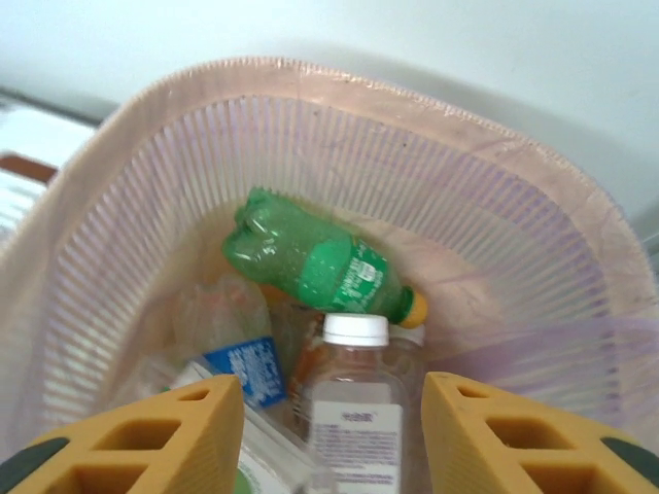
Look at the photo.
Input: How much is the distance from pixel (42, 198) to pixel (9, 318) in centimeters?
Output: 4.3 centimeters.
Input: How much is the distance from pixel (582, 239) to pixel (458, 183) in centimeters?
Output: 7.2 centimeters.
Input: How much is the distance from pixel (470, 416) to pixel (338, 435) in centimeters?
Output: 19.1 centimeters.
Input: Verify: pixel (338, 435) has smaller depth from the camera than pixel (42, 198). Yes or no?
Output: No.
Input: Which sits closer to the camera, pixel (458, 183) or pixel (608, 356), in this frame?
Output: Pixel (608, 356).
